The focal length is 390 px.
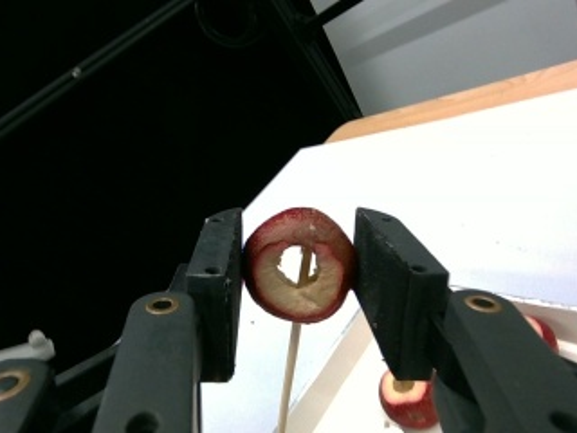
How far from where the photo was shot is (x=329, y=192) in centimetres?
46.3

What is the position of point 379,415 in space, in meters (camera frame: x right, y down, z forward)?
(0.048, 0.105, 0.209)

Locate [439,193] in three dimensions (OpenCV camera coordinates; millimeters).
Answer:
(125, -19, 333)

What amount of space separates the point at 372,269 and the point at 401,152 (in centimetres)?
36.5

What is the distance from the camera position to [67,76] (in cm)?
111.0

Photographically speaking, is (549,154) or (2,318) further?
(2,318)

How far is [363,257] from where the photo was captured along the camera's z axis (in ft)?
0.310

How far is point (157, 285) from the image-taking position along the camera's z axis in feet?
4.312

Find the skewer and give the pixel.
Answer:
(291,370)

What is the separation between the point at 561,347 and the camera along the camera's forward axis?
7.21 inches

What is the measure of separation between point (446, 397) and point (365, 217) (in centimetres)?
4.1

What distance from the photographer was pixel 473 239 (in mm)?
271

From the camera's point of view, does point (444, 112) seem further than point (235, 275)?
Yes

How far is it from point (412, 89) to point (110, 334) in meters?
1.496

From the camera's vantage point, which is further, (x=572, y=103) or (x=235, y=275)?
(x=572, y=103)

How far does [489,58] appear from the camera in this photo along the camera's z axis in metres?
1.438

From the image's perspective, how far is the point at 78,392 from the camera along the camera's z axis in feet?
0.198

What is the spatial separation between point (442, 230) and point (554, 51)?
1375 millimetres
